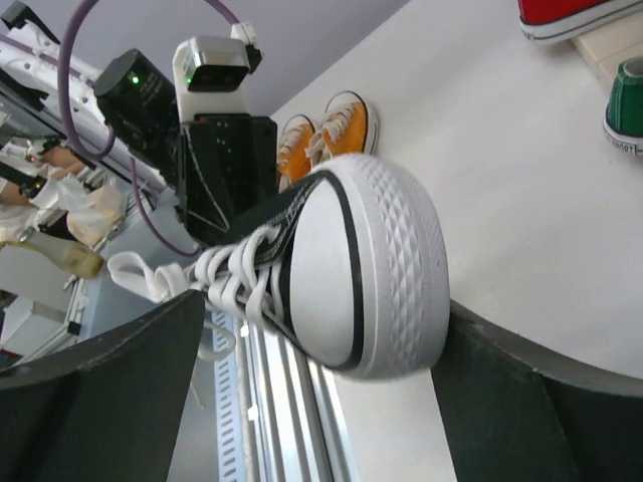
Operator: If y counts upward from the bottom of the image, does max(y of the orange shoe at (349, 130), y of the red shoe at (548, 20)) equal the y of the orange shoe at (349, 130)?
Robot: No
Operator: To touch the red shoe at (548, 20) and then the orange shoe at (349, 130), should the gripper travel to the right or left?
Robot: Left
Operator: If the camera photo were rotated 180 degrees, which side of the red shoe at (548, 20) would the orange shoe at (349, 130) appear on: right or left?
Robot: Right
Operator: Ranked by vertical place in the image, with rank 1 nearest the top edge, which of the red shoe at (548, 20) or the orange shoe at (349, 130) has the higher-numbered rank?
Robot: The orange shoe
